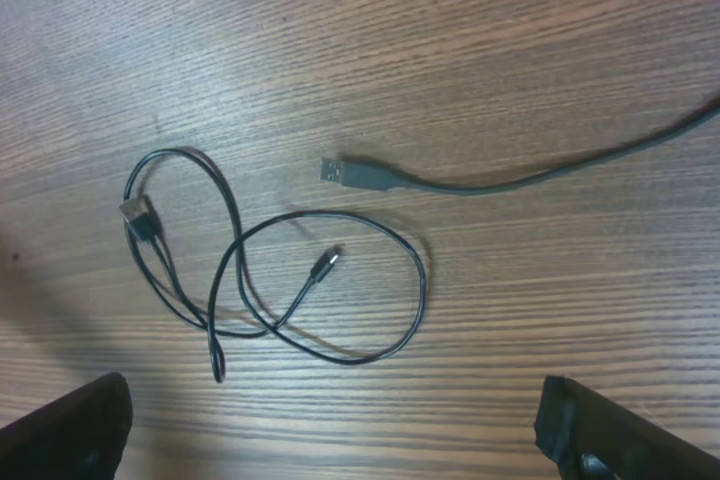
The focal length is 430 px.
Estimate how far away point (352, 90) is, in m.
0.225
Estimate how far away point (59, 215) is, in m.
0.313
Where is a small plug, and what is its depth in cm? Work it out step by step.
Position in the image: (323, 267)
Edges: (313, 280), (336, 247)
Apparent size = √((336 - 313)² + (280 - 247)²) = 40 px
Physical size ≈ 2.5 cm
Depth = focal length · physical size / apparent size = 430 · 2.5 / 40 = 26.9 cm
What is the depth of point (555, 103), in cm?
20.2
